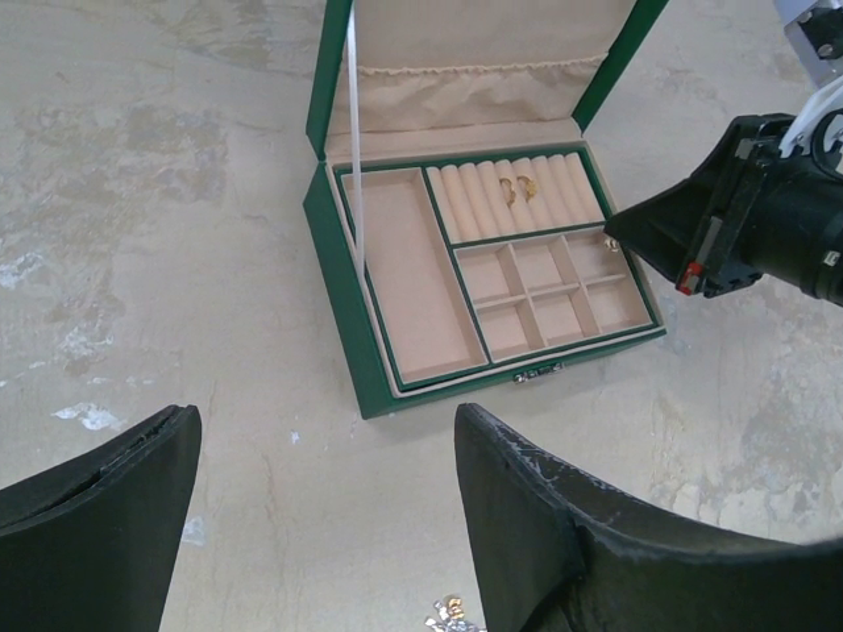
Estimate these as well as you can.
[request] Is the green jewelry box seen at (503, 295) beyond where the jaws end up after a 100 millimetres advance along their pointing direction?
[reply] Yes.
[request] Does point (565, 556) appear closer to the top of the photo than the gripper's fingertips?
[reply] No.
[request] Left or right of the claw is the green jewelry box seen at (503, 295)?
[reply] right
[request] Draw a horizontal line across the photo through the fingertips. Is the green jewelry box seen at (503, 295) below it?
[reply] No.
